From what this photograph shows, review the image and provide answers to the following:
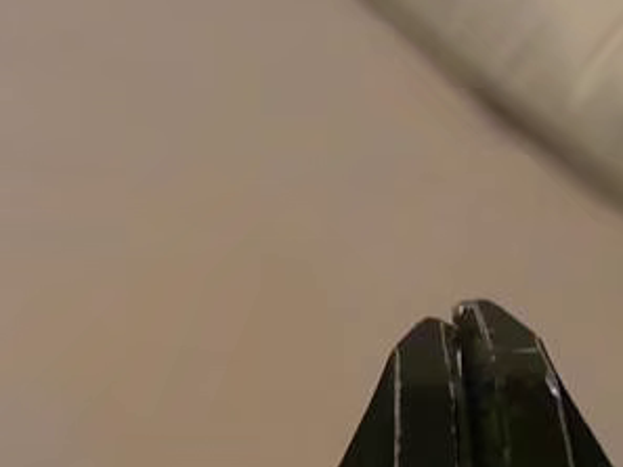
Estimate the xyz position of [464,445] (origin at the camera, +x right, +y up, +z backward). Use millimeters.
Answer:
(14, -20, -80)

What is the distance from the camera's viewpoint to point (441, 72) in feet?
1.71

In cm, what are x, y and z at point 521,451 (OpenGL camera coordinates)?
(1.8, -1.9, -7.3)

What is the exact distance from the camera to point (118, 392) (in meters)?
0.37

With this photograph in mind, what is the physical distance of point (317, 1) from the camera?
0.58 meters

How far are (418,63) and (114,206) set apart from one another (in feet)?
0.67

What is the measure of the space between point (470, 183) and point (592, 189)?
6.4 cm

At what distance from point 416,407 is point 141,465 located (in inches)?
11.39

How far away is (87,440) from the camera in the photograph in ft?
1.17

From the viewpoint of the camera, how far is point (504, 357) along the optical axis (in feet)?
0.27

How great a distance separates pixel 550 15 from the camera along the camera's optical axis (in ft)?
1.44

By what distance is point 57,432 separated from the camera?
1.183 feet

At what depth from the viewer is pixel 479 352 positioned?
0.09 metres

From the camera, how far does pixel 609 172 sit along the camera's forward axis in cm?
43.0

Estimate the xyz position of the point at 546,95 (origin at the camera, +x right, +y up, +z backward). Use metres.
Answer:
(0.122, 0.072, -0.442)
